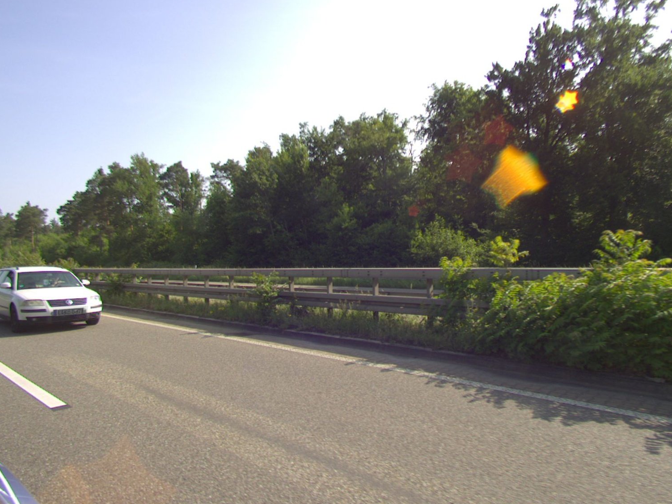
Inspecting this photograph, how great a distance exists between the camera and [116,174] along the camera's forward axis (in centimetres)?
8003

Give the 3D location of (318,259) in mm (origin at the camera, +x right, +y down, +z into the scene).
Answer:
(-1784, 765, 45432)

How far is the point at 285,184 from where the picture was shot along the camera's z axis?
5173 centimetres

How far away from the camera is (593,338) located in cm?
517

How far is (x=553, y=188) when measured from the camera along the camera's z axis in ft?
92.0

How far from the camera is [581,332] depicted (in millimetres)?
5353

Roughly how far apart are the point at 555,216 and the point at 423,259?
10791mm

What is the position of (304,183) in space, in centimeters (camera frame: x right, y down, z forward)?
(-360, -762, 5099)

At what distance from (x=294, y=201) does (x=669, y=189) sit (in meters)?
39.0

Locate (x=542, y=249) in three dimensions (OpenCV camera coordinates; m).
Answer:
(14.83, -0.17, 31.38)

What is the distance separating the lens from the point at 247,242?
52519 mm

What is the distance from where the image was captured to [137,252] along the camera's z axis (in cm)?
7745

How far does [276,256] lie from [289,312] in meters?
39.3

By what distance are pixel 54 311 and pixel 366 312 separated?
921 centimetres

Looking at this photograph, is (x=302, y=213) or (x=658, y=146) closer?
(x=658, y=146)

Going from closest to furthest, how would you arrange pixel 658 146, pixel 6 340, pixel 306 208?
1. pixel 6 340
2. pixel 658 146
3. pixel 306 208

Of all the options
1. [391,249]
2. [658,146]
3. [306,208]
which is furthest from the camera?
[306,208]

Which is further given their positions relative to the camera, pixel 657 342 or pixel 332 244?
pixel 332 244

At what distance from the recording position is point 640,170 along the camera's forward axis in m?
28.2

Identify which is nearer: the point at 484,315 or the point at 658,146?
the point at 484,315

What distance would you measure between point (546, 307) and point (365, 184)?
170ft

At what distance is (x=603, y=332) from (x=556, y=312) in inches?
24.0

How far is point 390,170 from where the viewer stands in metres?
49.2
